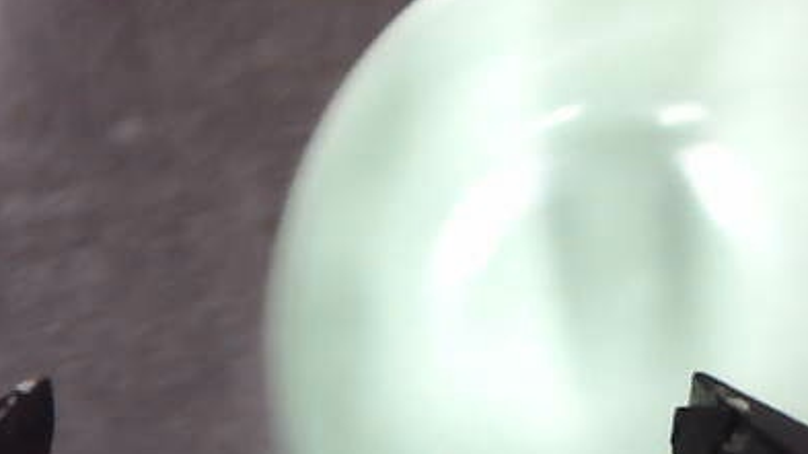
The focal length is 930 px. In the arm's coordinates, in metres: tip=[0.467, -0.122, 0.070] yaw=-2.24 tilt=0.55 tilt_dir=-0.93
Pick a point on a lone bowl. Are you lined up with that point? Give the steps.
Lone bowl: pixel (665, 305)
Going straight down, the gripper lands at: (334, 402)
Gap right in the image ≈ 0.076 m
Gap up in the image ≈ 0.020 m
Image right, in the arm's axes = (cos(yaw), sin(yaw)) = (cos(-2.24), sin(-2.24)) = (-0.620, -0.784)
Image up, in the arm's axes = (-sin(yaw), cos(yaw)) = (0.784, -0.620)
Move = gap right × image right + gap up × image up = 0.076 × (-0.620, -0.784) + 0.020 × (0.784, -0.620) = (-0.031, -0.072) m
Target = tip + move = (0.467, -0.122) + (-0.031, -0.072) = (0.436, -0.194) m
Length of the move = √((-0.031)² + (-0.072)²) = 0.078 m
Lined up (within 0.02 m)? 0.078 ≥ 0.02, so no
